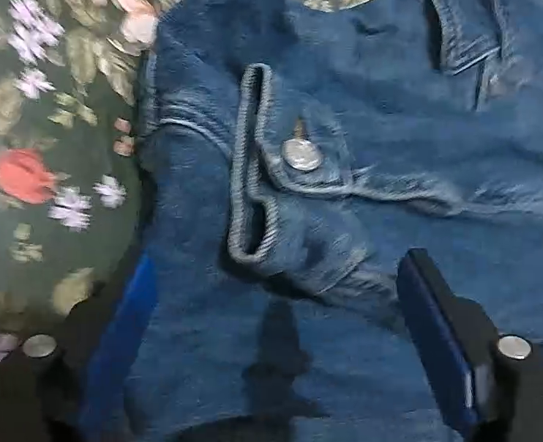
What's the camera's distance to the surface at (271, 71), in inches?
7 inches
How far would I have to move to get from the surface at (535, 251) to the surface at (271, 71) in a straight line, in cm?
18 centimetres
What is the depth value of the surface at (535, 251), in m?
0.22 metres
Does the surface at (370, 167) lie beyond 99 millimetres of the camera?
yes
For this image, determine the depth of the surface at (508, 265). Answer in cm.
21 centimetres
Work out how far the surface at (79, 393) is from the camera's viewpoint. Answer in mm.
72 millimetres
